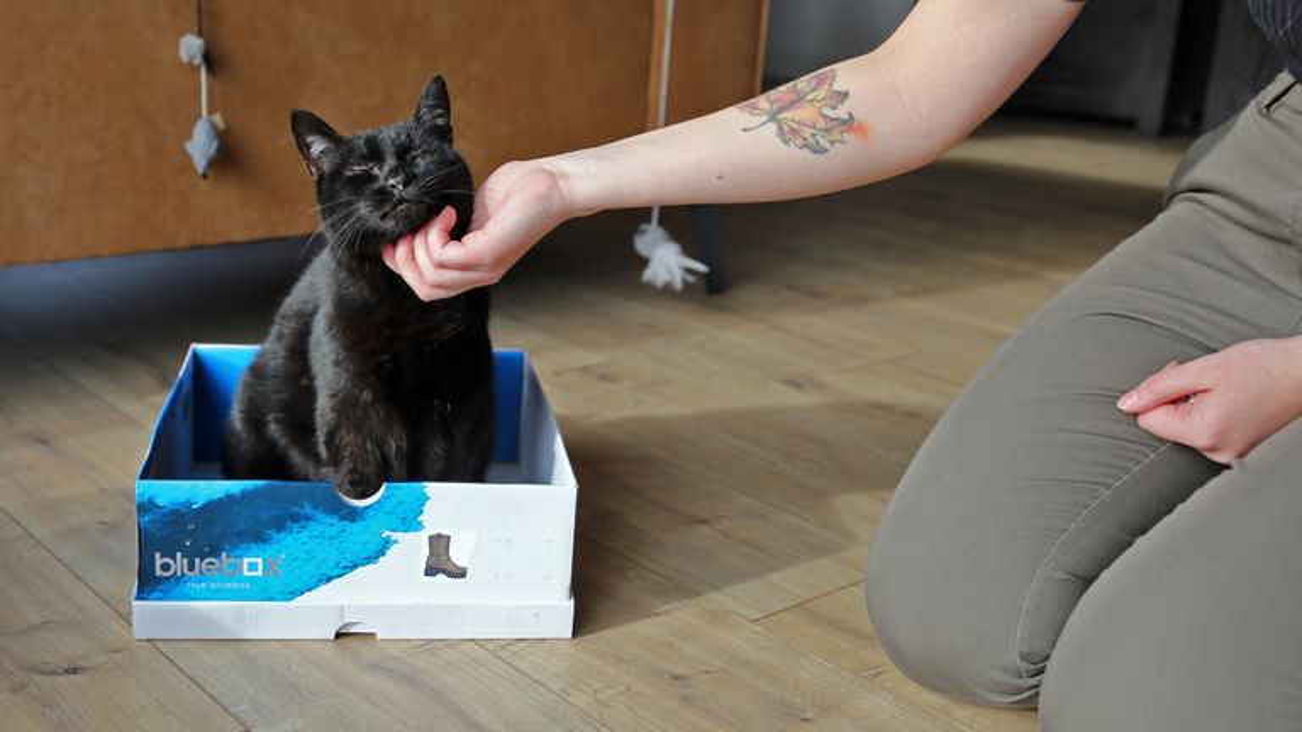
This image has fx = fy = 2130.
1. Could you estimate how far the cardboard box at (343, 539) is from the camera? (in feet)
Around 5.3 feet
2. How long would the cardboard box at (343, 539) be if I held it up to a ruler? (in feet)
Around 1.1 feet
